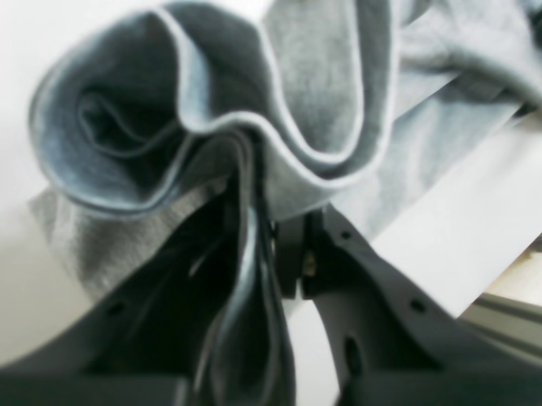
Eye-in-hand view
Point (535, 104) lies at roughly 246 mm from the camera.
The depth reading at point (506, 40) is 230 mm.
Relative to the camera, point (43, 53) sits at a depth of 178 mm.
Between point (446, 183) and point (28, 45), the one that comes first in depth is point (28, 45).
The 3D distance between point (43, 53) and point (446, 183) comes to 287 mm.
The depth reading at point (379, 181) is 205 mm.
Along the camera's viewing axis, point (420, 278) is 229 mm out.
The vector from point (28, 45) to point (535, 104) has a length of 361 mm.
